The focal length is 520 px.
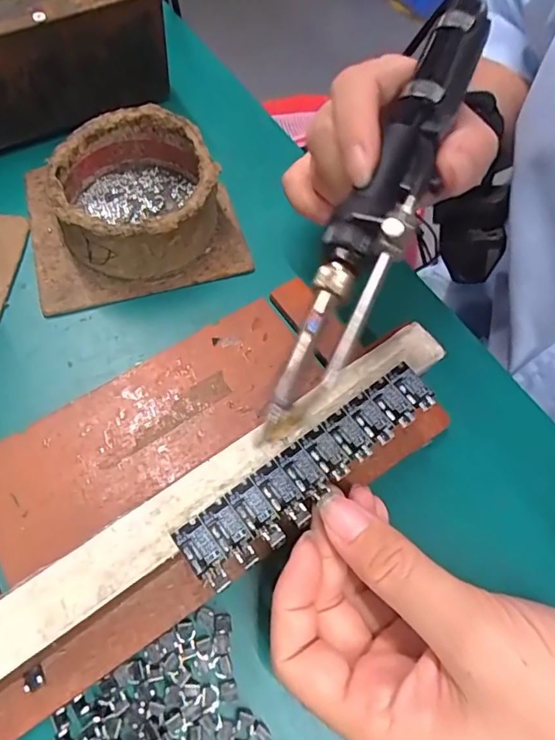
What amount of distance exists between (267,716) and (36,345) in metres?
0.181

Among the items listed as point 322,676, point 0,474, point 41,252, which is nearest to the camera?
point 322,676

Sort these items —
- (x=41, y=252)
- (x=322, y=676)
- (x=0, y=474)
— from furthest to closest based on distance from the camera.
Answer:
(x=41, y=252)
(x=0, y=474)
(x=322, y=676)

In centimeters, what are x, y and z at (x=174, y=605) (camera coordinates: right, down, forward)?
(-3.9, 8.7, 19.5)

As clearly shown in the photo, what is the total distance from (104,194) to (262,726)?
0.837 feet

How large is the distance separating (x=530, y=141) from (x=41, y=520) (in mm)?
273

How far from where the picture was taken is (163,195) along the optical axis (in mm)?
281

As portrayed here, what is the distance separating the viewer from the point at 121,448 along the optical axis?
0.217 m

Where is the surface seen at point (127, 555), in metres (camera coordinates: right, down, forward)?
(-0.050, 0.061, 0.171)

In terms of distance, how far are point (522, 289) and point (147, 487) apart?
0.675 feet

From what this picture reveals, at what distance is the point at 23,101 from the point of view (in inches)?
10.45

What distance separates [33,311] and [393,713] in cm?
21.8

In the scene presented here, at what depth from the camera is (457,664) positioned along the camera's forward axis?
0.150 m

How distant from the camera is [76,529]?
0.200m

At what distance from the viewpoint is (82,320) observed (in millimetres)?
248

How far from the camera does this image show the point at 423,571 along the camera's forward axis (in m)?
0.162

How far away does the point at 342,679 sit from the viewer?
168mm

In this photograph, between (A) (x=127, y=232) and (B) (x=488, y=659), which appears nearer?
(B) (x=488, y=659)

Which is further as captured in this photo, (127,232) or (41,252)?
(41,252)

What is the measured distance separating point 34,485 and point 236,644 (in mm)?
100

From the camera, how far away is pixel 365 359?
0.697 ft

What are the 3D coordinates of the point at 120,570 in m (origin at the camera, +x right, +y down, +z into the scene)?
(-0.052, 0.065, 0.169)
